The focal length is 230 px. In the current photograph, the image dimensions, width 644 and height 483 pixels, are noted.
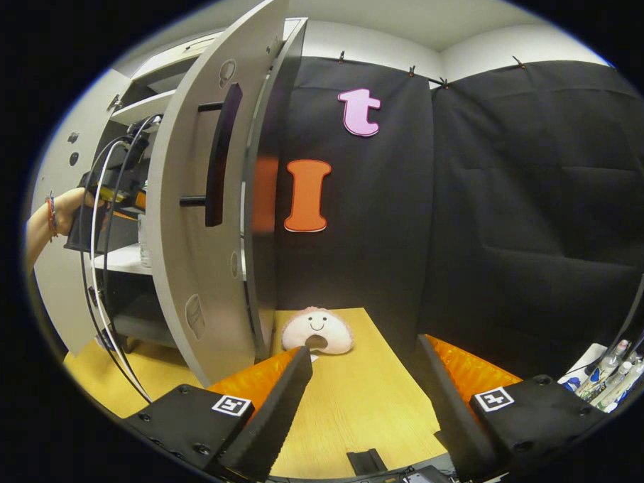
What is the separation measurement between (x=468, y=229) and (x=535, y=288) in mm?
402

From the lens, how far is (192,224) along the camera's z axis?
0.194 meters

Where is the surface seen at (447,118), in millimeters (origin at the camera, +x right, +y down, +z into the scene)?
(578, -693, 829)

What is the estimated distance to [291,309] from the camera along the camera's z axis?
0.960 metres

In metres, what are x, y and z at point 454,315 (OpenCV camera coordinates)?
(0.585, 0.379, 0.848)

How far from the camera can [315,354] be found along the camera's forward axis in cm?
63.7

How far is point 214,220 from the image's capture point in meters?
0.165

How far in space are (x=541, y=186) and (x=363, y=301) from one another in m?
0.942

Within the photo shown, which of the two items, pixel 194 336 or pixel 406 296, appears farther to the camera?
pixel 406 296

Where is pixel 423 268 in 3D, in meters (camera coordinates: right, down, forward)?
(0.481, 0.144, 0.998)

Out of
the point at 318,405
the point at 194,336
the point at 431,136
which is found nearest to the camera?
the point at 194,336

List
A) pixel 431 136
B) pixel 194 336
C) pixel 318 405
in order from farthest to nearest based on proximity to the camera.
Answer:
pixel 431 136 → pixel 318 405 → pixel 194 336

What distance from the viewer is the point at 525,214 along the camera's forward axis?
1.858ft

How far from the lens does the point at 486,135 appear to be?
2.204ft

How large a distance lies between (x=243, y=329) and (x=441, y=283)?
883mm

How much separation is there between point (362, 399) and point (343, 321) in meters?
0.283

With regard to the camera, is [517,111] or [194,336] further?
[517,111]

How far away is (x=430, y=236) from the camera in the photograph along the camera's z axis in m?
0.987

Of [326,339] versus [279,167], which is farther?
[279,167]

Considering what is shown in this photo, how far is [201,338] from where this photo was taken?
0.620 ft

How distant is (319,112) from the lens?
0.829m

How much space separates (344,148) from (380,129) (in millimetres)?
204

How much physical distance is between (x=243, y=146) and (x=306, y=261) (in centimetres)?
65.8
